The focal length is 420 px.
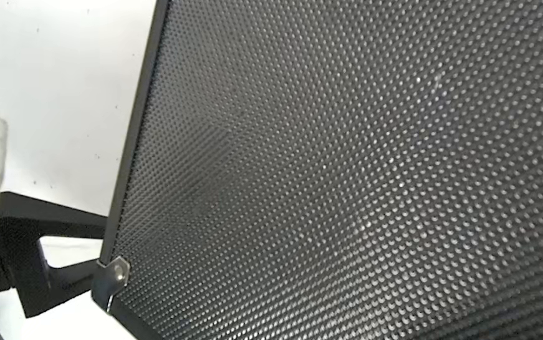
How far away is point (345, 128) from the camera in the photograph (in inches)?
4.40

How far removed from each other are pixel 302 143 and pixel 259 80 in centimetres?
2.5

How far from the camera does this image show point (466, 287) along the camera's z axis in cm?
8.9

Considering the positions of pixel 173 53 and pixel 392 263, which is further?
pixel 173 53

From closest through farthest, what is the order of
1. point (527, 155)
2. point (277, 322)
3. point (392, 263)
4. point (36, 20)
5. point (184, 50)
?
1. point (527, 155)
2. point (392, 263)
3. point (277, 322)
4. point (184, 50)
5. point (36, 20)

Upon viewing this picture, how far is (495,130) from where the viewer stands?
0.084 m

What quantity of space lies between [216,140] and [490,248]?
93 millimetres

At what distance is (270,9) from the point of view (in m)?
0.132

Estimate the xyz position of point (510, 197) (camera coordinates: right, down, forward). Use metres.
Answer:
(0.052, 0.006, 0.082)

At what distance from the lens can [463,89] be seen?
0.089 meters

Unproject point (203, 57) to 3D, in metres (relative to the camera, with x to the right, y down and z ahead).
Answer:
(-0.021, -0.035, 0.152)

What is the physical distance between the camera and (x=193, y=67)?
0.508ft

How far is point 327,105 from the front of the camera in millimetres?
116

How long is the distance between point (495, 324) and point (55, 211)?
0.682 feet

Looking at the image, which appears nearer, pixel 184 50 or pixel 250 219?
pixel 250 219

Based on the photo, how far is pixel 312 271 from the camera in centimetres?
11.8

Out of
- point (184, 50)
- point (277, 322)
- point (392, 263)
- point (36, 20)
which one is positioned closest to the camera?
point (392, 263)

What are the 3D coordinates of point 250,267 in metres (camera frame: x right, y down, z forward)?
(-0.005, 0.027, 0.133)

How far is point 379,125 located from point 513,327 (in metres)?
0.055

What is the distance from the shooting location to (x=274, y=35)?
13.1cm

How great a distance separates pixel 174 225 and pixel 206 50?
5.6 centimetres

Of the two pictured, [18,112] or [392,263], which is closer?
[392,263]

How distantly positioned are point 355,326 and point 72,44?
0.317m
